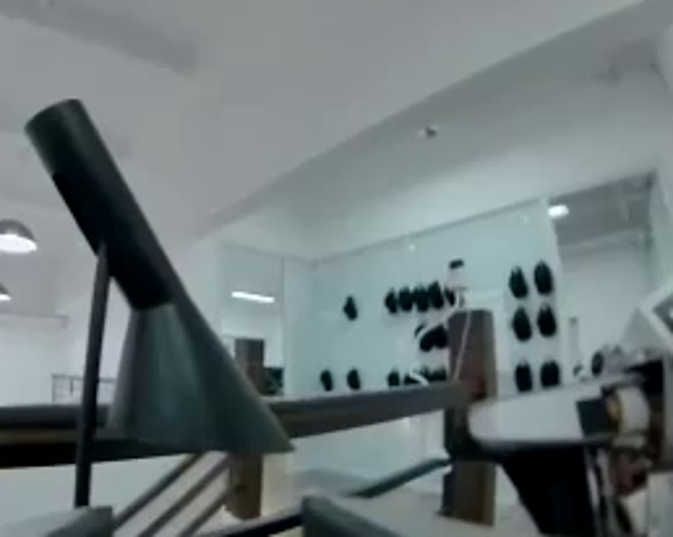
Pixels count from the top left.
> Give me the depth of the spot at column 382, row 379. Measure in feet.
15.4 feet
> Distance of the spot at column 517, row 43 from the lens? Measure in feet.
5.7 feet
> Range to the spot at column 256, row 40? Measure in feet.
10.1 feet
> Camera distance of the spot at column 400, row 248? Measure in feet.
16.0 feet
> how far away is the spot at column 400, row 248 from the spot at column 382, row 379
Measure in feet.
5.1 feet
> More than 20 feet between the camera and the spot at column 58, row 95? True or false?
False
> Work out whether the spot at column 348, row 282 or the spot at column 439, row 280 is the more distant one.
The spot at column 348, row 282
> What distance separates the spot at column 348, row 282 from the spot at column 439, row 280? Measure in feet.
4.0 feet
